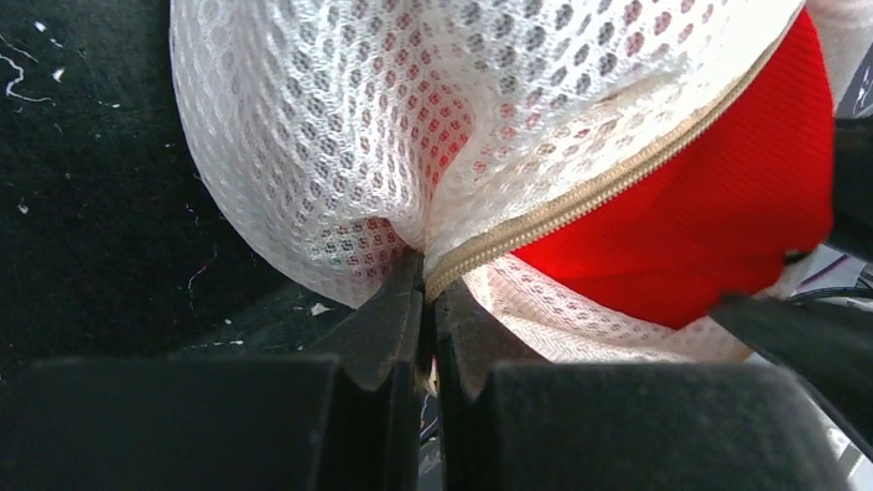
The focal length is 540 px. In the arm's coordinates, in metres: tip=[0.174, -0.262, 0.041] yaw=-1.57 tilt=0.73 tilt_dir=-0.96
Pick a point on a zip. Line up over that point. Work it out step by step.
Zip: pixel (545, 219)
Spot straight below the gripper: (379, 224)
Gap right in the picture ≈ -0.004 m
Gap up in the picture ≈ 0.035 m
Picture right, in the arm's axes = (cos(yaw), sin(yaw)) = (cos(-1.57), sin(-1.57)) = (0.001, -1.000)
Picture up, in the arm's axes = (-sin(yaw), cos(yaw)) = (1.000, 0.001)
Move = gap right * picture right + gap up * picture up = -0.004 * (0.001, -1.000) + 0.035 * (1.000, 0.001) = (0.035, 0.004) m
New position = tip + move = (0.174, -0.262) + (0.035, 0.004) = (0.209, -0.258) m
Length of the move = sqrt(0.035^2 + 0.004^2) = 0.035 m
Lined up to begin with (within 0.02 m)? 0.035 >= 0.02, so no
